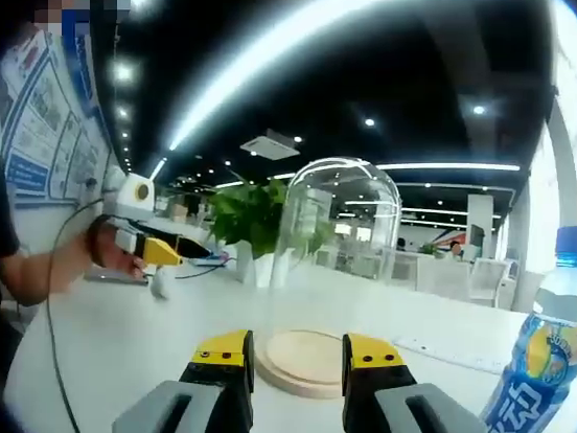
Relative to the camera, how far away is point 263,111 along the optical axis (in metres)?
3.229

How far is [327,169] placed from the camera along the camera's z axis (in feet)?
0.809

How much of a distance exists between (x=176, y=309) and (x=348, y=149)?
4007mm

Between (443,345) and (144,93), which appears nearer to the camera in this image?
(443,345)

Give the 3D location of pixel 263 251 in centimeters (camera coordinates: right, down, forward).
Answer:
(-6.5, 9.2, 57.5)

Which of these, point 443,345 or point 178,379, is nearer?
point 178,379

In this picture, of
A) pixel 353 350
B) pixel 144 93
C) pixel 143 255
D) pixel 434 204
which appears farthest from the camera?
pixel 434 204

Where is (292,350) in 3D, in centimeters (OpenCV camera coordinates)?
(0.3, 18.0, 25.8)

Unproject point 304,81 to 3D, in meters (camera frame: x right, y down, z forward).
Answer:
(0.188, -1.746, 2.464)

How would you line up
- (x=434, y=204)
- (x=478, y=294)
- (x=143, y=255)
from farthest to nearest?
(x=434, y=204)
(x=478, y=294)
(x=143, y=255)

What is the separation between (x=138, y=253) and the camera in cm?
22.3

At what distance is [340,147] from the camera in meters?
3.887

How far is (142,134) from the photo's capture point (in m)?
4.003

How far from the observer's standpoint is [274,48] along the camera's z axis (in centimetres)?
194.7

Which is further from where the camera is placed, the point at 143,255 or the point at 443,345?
the point at 443,345

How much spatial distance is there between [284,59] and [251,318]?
271.2 centimetres

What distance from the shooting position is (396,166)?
380.7cm

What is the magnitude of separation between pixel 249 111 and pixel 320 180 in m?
3.526

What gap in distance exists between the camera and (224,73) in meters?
2.425

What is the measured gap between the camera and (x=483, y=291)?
1.316 meters

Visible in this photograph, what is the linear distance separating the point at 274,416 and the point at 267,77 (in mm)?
3117

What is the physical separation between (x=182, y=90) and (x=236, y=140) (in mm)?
1645

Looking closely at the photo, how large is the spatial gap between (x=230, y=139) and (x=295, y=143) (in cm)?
132.0
